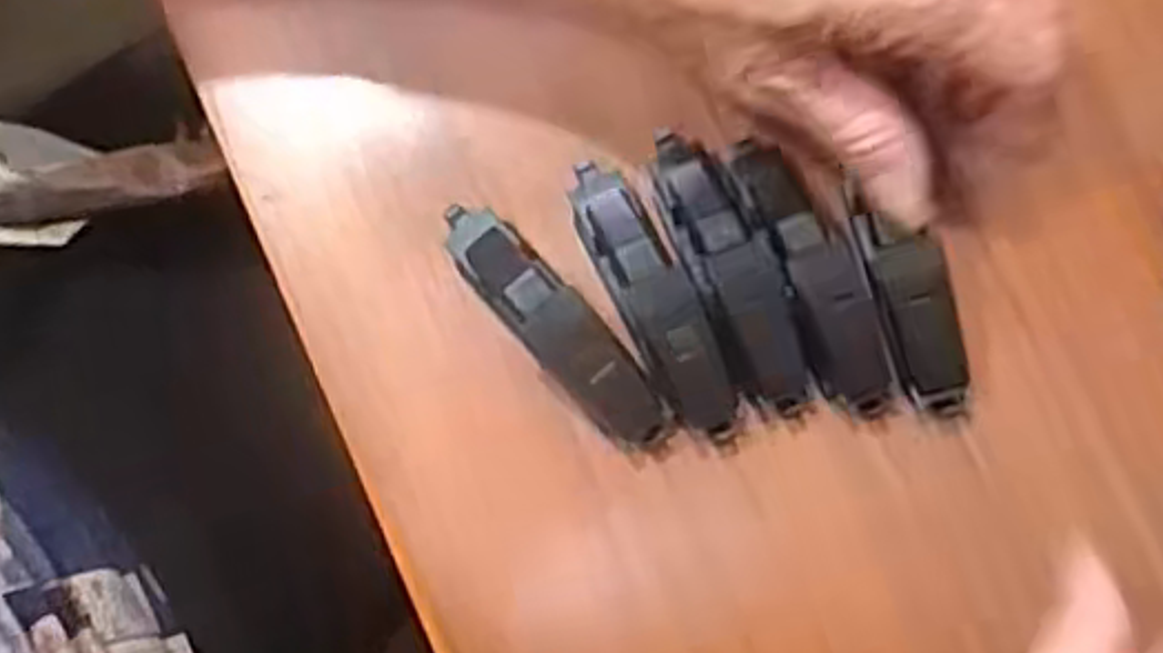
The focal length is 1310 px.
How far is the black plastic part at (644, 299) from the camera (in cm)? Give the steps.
Endpoints: (583, 166), (726, 436)
Actual size ~ 8.2 cm
Size in the image = sqrt((726 - 583)**2 + (436 - 166)**2) = 306 px
Distance from the camera = focal length * actual size / size in the image = 1310 * 8.2 / 306 = 35.1 cm
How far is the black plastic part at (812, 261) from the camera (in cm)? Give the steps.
Endpoints: (758, 141), (874, 417)
Actual size ~ 8.1 cm
Size in the image = sqrt((874 - 758)**2 + (417 - 141)**2) = 299 px
Distance from the camera = focal length * actual size / size in the image = 1310 * 8.1 / 299 = 35.5 cm
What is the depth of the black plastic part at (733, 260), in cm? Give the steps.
Endpoints: (674, 136), (799, 414)
Actual size ~ 8.2 cm
Size in the image = sqrt((799 - 674)**2 + (414 - 136)**2) = 305 px
Distance from the camera = focal length * actual size / size in the image = 1310 * 8.2 / 305 = 35.2 cm
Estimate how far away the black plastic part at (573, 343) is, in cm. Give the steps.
Endpoints: (452, 207), (660, 445)
Actual size ~ 8.5 cm
Size in the image = sqrt((660 - 452)**2 + (445 - 207)**2) = 316 px
Distance from the camera = focal length * actual size / size in the image = 1310 * 8.5 / 316 = 35.2 cm
